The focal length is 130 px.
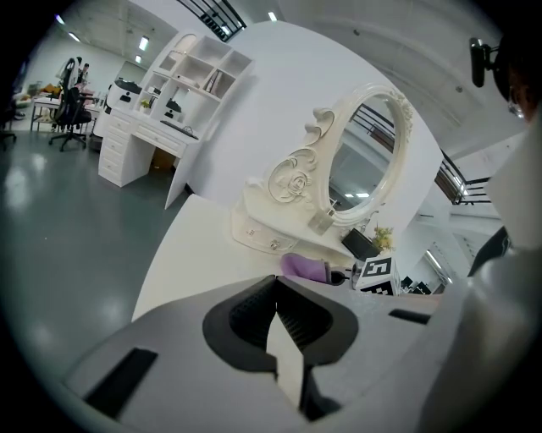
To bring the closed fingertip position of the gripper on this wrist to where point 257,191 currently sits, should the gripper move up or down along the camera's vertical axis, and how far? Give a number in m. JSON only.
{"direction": "up", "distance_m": 0.116}

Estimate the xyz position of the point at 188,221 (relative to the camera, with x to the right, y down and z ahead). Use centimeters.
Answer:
(-18.2, 1.6, 24.6)

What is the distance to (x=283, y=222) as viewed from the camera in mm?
324

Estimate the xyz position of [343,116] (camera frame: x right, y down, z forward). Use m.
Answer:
(0.207, -0.289, 0.294)

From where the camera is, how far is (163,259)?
0.15 m

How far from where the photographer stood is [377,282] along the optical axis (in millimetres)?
158

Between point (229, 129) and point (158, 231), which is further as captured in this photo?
point (229, 129)

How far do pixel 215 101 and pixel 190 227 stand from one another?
5.355 ft

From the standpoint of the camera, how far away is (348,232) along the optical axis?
581mm

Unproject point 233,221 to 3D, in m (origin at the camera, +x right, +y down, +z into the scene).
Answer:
(-0.105, 0.022, 0.327)

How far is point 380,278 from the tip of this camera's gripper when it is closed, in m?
0.18

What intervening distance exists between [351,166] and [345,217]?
2916 millimetres

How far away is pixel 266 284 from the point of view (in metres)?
0.09

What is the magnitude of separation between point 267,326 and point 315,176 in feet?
1.29

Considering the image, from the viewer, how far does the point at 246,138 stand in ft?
4.25

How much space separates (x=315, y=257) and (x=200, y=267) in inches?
17.12

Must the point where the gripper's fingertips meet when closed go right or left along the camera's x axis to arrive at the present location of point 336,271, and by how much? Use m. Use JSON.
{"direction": "right", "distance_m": 0.143}

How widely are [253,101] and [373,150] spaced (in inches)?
110.93

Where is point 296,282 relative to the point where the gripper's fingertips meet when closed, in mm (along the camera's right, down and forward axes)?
(11, 1, -18)

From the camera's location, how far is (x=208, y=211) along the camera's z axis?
1.045 feet

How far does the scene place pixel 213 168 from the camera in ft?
4.77

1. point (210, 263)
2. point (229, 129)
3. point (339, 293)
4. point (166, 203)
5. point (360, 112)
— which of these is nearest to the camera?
point (339, 293)

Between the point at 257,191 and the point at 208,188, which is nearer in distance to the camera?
the point at 257,191

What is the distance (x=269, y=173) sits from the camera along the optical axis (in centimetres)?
34.1

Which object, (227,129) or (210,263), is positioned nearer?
(210,263)

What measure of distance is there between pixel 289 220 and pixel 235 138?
139.6cm

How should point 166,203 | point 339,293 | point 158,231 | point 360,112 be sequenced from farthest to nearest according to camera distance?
point 360,112
point 166,203
point 158,231
point 339,293
